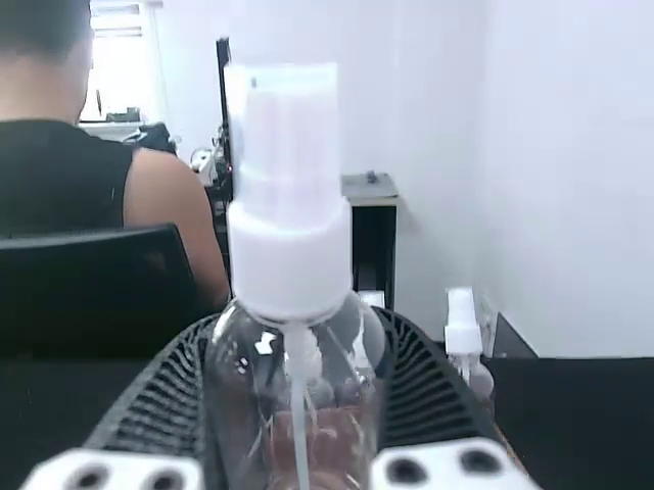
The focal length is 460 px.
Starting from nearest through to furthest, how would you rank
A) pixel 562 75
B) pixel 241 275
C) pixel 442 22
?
pixel 241 275 → pixel 562 75 → pixel 442 22

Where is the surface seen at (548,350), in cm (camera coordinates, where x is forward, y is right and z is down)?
(147.7, 71.8, 35.0)

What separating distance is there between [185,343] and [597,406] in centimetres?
44.5

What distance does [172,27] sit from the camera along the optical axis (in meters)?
2.296

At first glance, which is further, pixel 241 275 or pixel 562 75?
pixel 562 75

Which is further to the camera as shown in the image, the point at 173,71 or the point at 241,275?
the point at 173,71

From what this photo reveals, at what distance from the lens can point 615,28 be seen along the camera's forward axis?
46.27 inches

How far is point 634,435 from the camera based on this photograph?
387 mm

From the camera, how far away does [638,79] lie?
1.091m

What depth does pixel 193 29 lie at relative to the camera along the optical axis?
2284 mm

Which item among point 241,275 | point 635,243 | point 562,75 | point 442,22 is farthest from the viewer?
point 442,22

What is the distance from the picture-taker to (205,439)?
0.284 ft

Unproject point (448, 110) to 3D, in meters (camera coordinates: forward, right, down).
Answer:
(2.209, 0.601, -0.616)

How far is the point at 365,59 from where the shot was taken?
7.279ft

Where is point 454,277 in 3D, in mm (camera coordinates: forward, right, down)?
(2395, 685, 190)

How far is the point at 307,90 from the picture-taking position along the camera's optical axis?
7.9 centimetres

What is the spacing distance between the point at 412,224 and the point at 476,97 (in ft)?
2.183

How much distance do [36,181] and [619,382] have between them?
2.300ft

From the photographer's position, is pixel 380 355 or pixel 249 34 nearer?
pixel 380 355

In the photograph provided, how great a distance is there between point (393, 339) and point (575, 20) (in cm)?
157.5

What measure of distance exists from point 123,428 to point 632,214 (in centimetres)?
126.5

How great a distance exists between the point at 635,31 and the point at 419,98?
117.2 cm

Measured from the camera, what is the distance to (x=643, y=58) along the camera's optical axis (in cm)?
107.5
